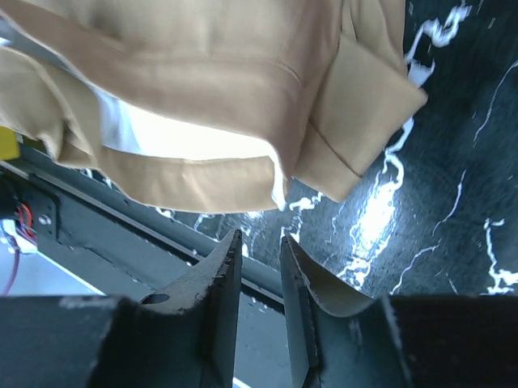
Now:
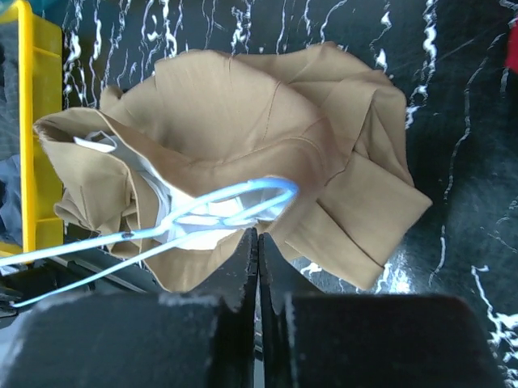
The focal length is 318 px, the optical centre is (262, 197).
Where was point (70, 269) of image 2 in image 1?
[32, 182]
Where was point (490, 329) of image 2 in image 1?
[488, 284]
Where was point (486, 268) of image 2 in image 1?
[502, 223]
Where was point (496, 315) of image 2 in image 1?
[498, 272]
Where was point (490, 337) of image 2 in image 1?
[486, 291]
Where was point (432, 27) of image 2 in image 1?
out of view
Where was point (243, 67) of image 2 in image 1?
out of view
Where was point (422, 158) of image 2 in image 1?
[458, 85]
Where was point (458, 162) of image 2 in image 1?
[503, 93]
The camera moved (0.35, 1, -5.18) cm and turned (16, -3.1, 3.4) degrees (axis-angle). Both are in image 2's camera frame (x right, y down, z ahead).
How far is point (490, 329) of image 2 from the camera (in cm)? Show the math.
Same point in image 1: (488, 284)
Lens distortion: small
Corrected for the turn = (488, 284) rotated by (-16, 3.1, -3.4) degrees = (555, 380)
Parallax in x = 555 - 490 = 65 px
Pixels from centre = 555 - 262 = 293 px
Depth = (focal length × move right - pixels from centre × move ahead) / parallax = (318 × 0.35 - 293 × (-5.18)) / 65 = (111.3 - (-1517.74)) / 65 = 1629.04 / 65 = 25.1 cm
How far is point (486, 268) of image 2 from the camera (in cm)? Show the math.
Same point in image 1: (502, 223)
Lens distortion: small
Corrected for the turn = (502, 223) rotated by (-16, 3.1, -3.4) degrees = (550, 303)
Parallax in x = 550 - 486 = 64 px
Pixels from centre = 550 - 262 = 288 px
Depth = (focal length × move right - pixels from centre × move ahead) / parallax = (318 × 0.35 - 288 × (-5.18)) / 64 = (111.3 - (-1491.84)) / 64 = 1603.14 / 64 = 25.0 cm
